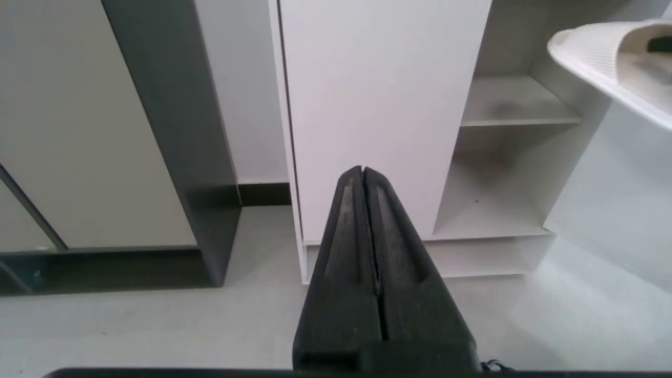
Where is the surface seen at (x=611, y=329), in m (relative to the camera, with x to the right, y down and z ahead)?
(0.524, 0.259, 0.643)

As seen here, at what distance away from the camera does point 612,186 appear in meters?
0.508

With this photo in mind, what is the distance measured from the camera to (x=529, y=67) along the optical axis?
0.683m

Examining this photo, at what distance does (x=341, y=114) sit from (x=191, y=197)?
0.972 feet

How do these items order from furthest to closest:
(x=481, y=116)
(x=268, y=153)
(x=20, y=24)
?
(x=268, y=153) → (x=481, y=116) → (x=20, y=24)

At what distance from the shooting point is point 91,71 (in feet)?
1.372

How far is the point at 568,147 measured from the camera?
22.51 inches

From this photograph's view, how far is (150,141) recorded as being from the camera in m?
0.482

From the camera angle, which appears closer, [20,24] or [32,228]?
[20,24]

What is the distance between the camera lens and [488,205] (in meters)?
0.689

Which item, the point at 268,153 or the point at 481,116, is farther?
the point at 268,153

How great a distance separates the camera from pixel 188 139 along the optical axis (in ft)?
1.885

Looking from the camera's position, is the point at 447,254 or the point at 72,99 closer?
the point at 72,99

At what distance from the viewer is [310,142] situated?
496 mm

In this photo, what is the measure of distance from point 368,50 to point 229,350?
0.546 meters

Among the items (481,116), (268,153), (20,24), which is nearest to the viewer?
(20,24)

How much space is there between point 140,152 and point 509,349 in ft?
2.296

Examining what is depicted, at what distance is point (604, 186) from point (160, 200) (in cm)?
69.2

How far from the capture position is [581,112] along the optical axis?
544 millimetres

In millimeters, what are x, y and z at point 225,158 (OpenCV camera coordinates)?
(-247, -78, 779)

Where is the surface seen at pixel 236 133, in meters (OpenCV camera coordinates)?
(-0.222, -0.133, 0.781)

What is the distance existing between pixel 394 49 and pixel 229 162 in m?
0.513

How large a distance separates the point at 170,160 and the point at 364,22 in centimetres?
33.4
